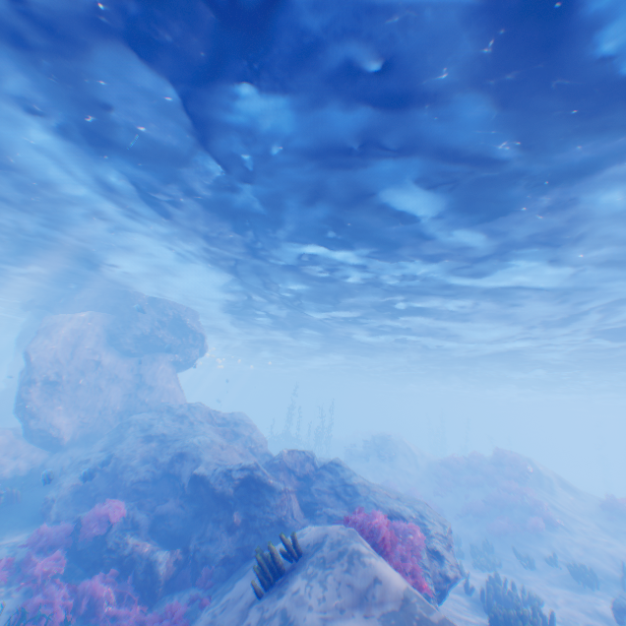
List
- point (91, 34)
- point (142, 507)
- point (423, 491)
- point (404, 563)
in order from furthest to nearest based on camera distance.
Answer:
point (423, 491) > point (142, 507) > point (404, 563) > point (91, 34)

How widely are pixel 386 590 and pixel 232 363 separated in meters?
55.7

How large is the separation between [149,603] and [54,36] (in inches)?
556

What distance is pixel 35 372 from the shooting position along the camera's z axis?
16972 millimetres

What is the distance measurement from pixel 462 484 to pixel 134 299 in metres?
27.9

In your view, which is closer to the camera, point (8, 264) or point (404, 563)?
point (404, 563)

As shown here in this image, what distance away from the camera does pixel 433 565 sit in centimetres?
930

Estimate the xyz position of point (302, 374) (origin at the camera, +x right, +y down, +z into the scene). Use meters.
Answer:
(-2.08, 12.35, 63.54)

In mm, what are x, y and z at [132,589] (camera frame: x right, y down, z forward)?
(-5093, 7778, 8890)

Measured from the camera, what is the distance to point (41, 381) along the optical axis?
1710cm

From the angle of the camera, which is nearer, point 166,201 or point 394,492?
point 166,201

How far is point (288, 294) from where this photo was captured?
65.8 feet

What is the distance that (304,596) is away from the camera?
5.65 meters

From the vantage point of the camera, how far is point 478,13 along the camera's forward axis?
5.49 m

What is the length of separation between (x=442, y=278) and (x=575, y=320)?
10.3 meters

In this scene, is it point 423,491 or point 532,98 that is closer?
point 532,98

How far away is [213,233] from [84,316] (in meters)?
13.3

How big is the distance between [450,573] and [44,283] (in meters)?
29.6

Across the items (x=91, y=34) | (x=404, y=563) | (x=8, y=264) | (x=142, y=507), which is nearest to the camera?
(x=91, y=34)

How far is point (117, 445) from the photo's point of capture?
50.0 feet

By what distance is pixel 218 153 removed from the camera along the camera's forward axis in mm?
9238

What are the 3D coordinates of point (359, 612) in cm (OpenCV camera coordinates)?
(77, 494, 520)

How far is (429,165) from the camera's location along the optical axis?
29.0 feet
